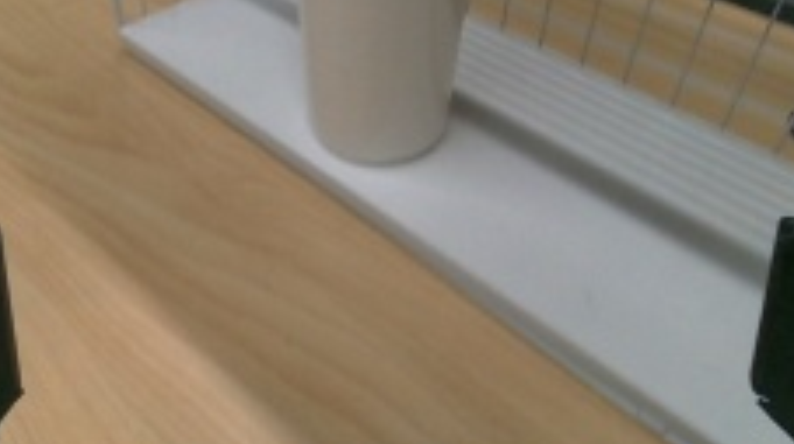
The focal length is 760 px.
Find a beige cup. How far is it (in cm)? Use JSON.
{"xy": [379, 22], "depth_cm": 28.3}
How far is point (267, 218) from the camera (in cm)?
33.8
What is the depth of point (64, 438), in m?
0.262
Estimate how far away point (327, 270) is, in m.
0.315
